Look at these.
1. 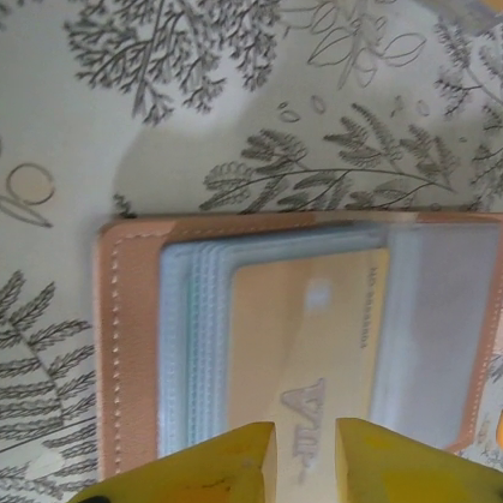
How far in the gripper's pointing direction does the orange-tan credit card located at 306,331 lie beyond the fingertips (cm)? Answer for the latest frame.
3.2 centimetres
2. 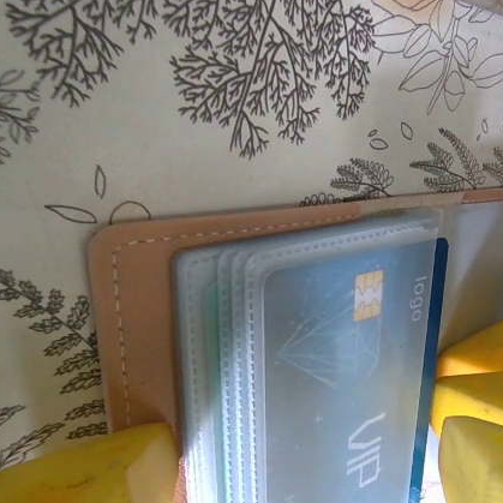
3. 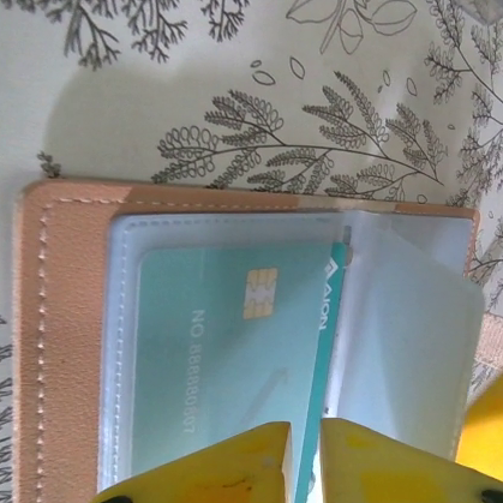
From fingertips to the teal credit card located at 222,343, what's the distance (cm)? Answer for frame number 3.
2.8 centimetres
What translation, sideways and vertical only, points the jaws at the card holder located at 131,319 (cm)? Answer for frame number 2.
left by 3.2 centimetres, then up by 2.8 centimetres
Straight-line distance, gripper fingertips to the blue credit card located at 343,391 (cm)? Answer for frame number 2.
1.9 centimetres
